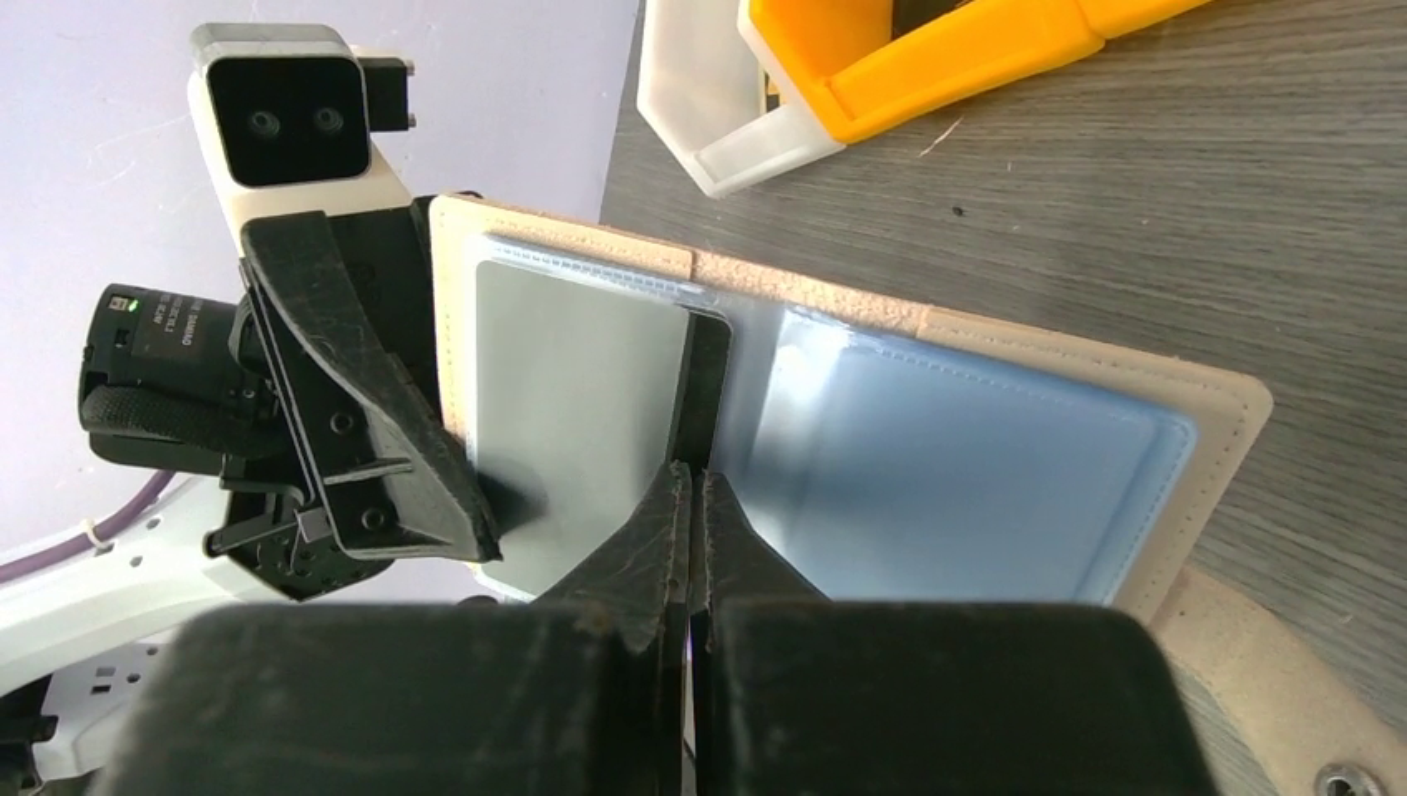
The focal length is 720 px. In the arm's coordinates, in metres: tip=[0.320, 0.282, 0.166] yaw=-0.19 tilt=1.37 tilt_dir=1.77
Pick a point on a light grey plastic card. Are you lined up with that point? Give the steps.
Light grey plastic card: at (944, 473)
Spot straight below the gripper: (1131, 515)
Gap right in the image ≈ 0.046 m (as if seen from straight overhead; perspective puts the point's pixel left of the landing spot)
Gap up in the image ≈ -0.002 m
Image right, in the arm's axes = (cos(yaw), sin(yaw)) = (cos(-0.19), sin(-0.19)) = (0.982, -0.189)
Image up, in the arm's axes = (-sin(yaw), cos(yaw)) = (0.189, 0.982)
Move = gap right * image right + gap up * image up = 0.046 * (0.982, -0.189) + (-0.002) * (0.189, 0.982) = (0.045, -0.011) m
Goal = tip + move = (0.320, 0.282) + (0.045, -0.011) = (0.365, 0.271) m
Distance to move = sqrt(0.045^2 + (-0.011)^2) = 0.046 m
Lined up (within 0.02 m)? 0.046 >= 0.02, so no
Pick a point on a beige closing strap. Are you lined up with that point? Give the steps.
Beige closing strap: at (1306, 725)
Spot straight below the gripper: (1131, 515)
Gap right in the image ≈ 0.035 m
Gap up in the image ≈ -0.054 m
Image right, in the arm's axes = (cos(yaw), sin(yaw)) = (cos(-0.19), sin(-0.19)) = (0.982, -0.189)
Image up, in the arm's axes = (-sin(yaw), cos(yaw)) = (0.189, 0.982)
Move = gap right * image right + gap up * image up = 0.035 * (0.982, -0.189) + (-0.054) * (0.189, 0.982) = (0.024, -0.060) m
Goal = tip + move = (0.320, 0.282) + (0.024, -0.060) = (0.344, 0.222) m
Distance to move = sqrt(0.024^2 + (-0.060)^2) = 0.065 m
Lined up (within 0.02 m)? 0.065 >= 0.02, so no
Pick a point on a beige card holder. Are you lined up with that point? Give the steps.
Beige card holder: at (1228, 642)
Spot straight below the gripper: (1131, 515)
Gap right in the image ≈ 0.021 m
Gap up in the image ≈ -0.036 m
Image right, in the arm's axes = (cos(yaw), sin(yaw)) = (cos(-0.19), sin(-0.19)) = (0.982, -0.189)
Image up, in the arm's axes = (-sin(yaw), cos(yaw)) = (0.189, 0.982)
Move = gap right * image right + gap up * image up = 0.021 * (0.982, -0.189) + (-0.036) * (0.189, 0.982) = (0.014, -0.039) m
Goal = tip + move = (0.320, 0.282) + (0.014, -0.039) = (0.334, 0.243) m
Distance to move = sqrt(0.014^2 + (-0.039)^2) = 0.041 m
Lined up (within 0.02 m)? 0.041 >= 0.02, so no
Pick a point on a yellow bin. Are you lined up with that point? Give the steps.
Yellow bin: at (871, 78)
Spot straight below the gripper: (1131, 515)
Gap right in the image ≈ -0.044 m
Gap up in the image ≈ 0.169 m
Image right, in the arm's axes = (cos(yaw), sin(yaw)) = (cos(-0.19), sin(-0.19)) = (0.982, -0.189)
Image up, in the arm's axes = (-sin(yaw), cos(yaw)) = (0.189, 0.982)
Move = gap right * image right + gap up * image up = -0.044 * (0.982, -0.189) + 0.169 * (0.189, 0.982) = (-0.011, 0.174) m
Goal = tip + move = (0.320, 0.282) + (-0.011, 0.174) = (0.309, 0.456) m
Distance to move = sqrt((-0.011)^2 + 0.174^2) = 0.174 m
Lined up (within 0.02 m)? 0.174 >= 0.02, so no
